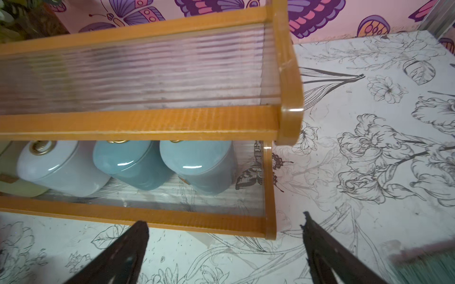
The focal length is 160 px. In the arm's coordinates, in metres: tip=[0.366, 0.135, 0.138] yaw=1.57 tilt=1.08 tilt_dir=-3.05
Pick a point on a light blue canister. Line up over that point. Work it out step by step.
Light blue canister: pixel (128, 160)
Going straight down, the gripper lands at: (241, 245)
Error right in the picture ≈ -0.114 m
Error up in the picture ≈ 0.070 m
Picture right, in the arm's axes = (cos(yaw), sin(yaw)) = (cos(1.57), sin(1.57)) = (0.001, 1.000)
Picture up, in the arm's axes = (-sin(yaw), cos(yaw)) = (-1.000, 0.001)
Move = error right × picture right + error up × picture up = -0.114 × (0.001, 1.000) + 0.070 × (-1.000, 0.001) = (-0.070, -0.114) m
Goal = tip + move = (0.366, 0.135) + (-0.070, -0.114) = (0.296, 0.021) m
Length of the move = √((-0.070)² + (-0.114)²) = 0.134 m
Already lined up (within 0.02 m)? 0.134 ≥ 0.02, so no
